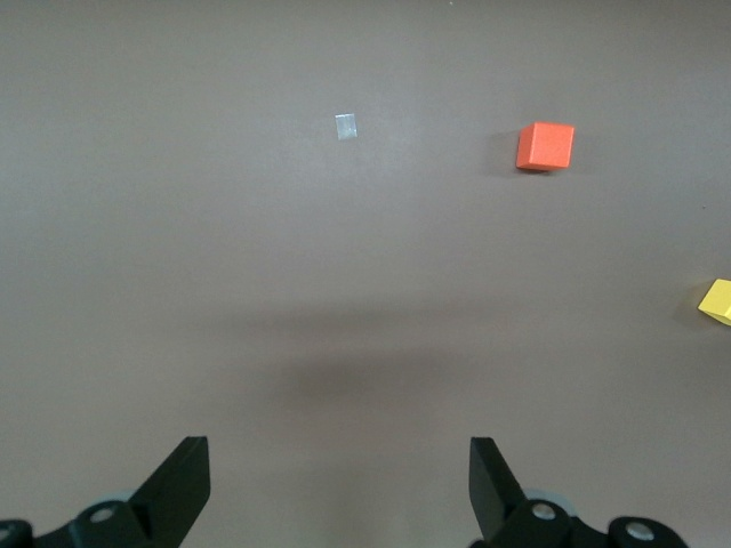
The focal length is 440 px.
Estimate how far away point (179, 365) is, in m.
0.610
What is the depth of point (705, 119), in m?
0.577
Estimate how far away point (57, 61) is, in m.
0.545
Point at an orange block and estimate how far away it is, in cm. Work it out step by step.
Pixel: (544, 147)
Endpoints: (518, 143), (570, 149)
Apparent size = √((570 - 518)² + (149 - 143)²) = 52 px
Actual size ≈ 6.3 cm
Depth = focal length × actual size / apparent size = 440 × 6.3 / 52 = 53.3 cm
